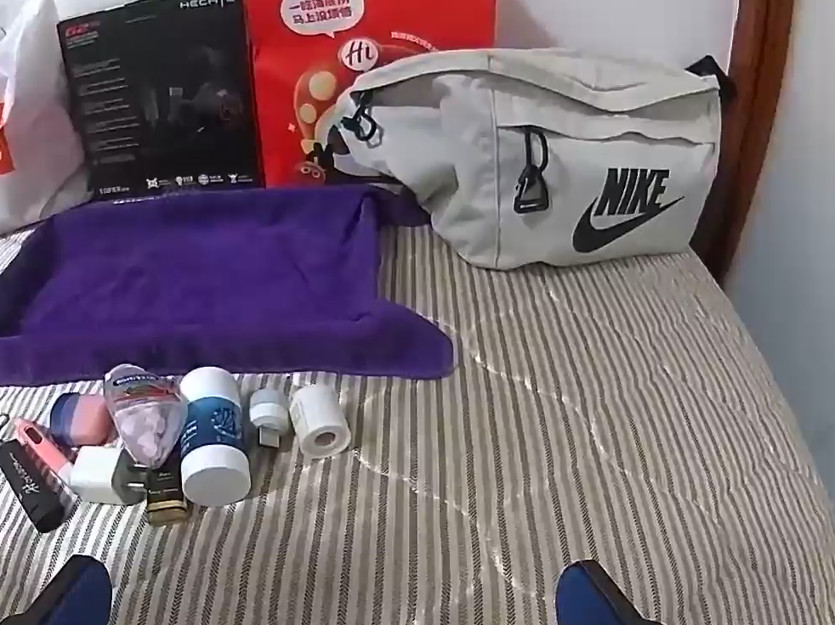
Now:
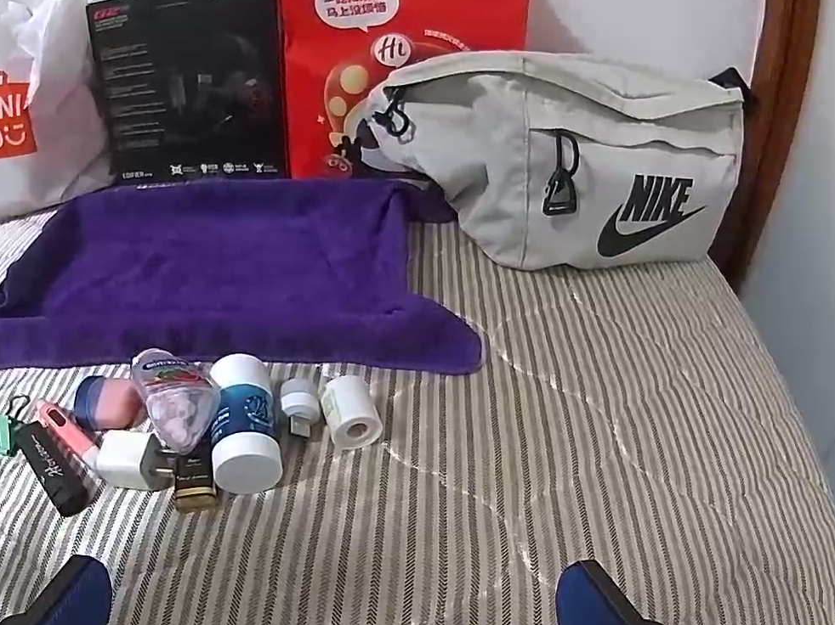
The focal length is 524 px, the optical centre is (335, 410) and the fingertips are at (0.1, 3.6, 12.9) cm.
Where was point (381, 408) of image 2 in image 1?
[351, 416]
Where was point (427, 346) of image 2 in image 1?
[398, 352]
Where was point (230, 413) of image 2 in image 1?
[197, 426]
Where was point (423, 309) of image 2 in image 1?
[392, 315]
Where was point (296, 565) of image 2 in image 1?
[265, 575]
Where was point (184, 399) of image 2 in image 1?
[154, 414]
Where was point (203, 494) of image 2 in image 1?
[174, 508]
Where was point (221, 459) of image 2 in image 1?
[189, 473]
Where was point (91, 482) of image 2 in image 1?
[67, 498]
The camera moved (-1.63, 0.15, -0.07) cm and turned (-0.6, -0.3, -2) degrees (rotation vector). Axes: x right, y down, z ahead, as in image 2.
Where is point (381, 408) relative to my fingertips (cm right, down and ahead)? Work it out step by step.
Match in image 1: (351, 416)
Lens distortion: small
Corrected for the turn = (351, 416) rotated by (0.6, 0.3, 2) degrees = (354, 411)
Parallax in x = 354 − 381 = -27 px
Pixels from centre = 354 − 335 = 19 px
Depth = (focal length × move right − pixels from centre × move ahead) / parallax = (524 × (-1.63) − 19 × (-0.07)) / (-27) = (-854.12 − (-1.33)) / (-27) = -852.79 / (-27) = 31.6 cm
Right of the camera = (x − centre x) × depth / focal length = (381 − 335) × 31.6 / 524 = 2.8 cm
Down from the camera = (y − centre y) × depth / focal length = (408 − 410) × 31.6 / 524 = -0.1 cm
From the fingertips = (right, down, depth) − fingertips = (2.8, -0.1, 31.6) − (0.1, 3.6, 12.9) = (2.7, -3.7, 18.7) cm
Between the fingers? no
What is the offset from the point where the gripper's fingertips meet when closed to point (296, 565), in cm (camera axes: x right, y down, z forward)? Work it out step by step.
Match in image 1: (265, 575)
Lens distortion: small
Corrected for the turn = (265, 575) rotated by (0.6, 0.3, 2) degrees = (262, 566)
Parallax in x = 262 − 296 = -34 px
Pixels from centre = 262 − 335 = -73 px
Depth = (focal length × move right − pixels from centre × move ahead) / parallax = (524 × (-1.63) − (-73) × (-0.07)) / (-34) = (-854.12 − 5.11) / (-34) = -859.23 / (-34) = 25.3 cm
Right of the camera ≈ -1.9 cm
Down from the camera ≈ 7.7 cm
From the fingertips = (right, down, depth) − fingertips = (-1.9, 7.7, 25.3) − (0.1, 3.6, 12.9) = (-2.0, 4.1, 12.4) cm
Between the fingers? no
